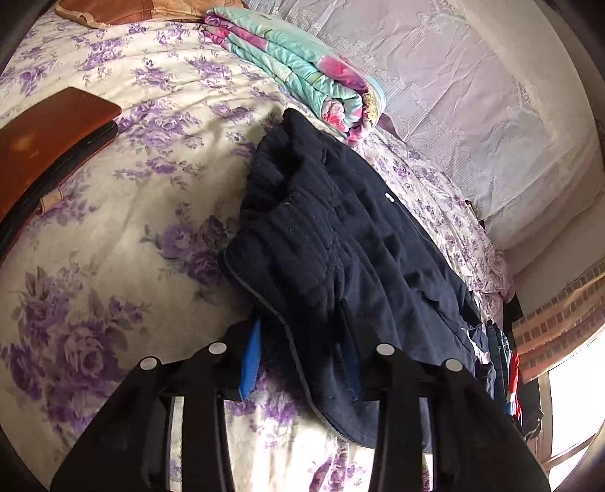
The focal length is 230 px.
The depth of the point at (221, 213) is 0.135 m.
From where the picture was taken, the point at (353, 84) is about 0.327 m away.
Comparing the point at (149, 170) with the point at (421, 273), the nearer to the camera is the point at (149, 170).
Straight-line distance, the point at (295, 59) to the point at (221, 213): 0.374 m.
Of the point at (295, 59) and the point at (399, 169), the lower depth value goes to the point at (295, 59).
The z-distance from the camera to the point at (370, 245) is 0.190 m.
